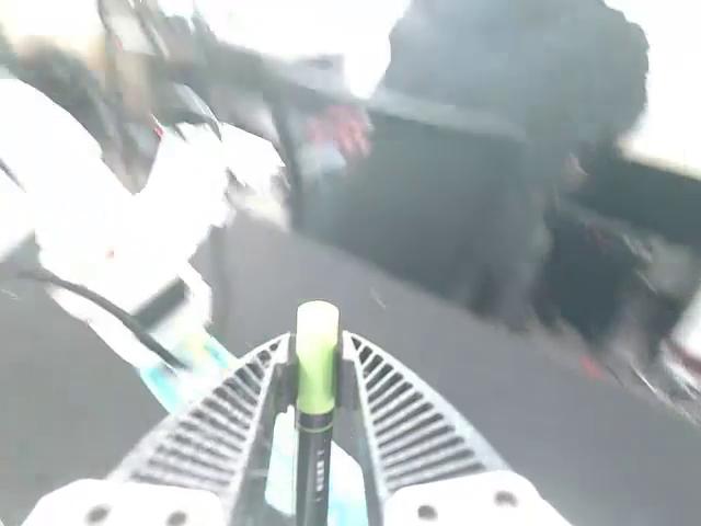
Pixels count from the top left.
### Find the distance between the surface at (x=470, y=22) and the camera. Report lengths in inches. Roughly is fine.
27

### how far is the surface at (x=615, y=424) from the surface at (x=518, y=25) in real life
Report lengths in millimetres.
511

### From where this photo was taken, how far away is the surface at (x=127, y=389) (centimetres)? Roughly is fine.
43

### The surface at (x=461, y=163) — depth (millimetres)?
752

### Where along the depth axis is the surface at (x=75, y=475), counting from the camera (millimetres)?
363

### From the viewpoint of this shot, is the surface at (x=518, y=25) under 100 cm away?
Yes

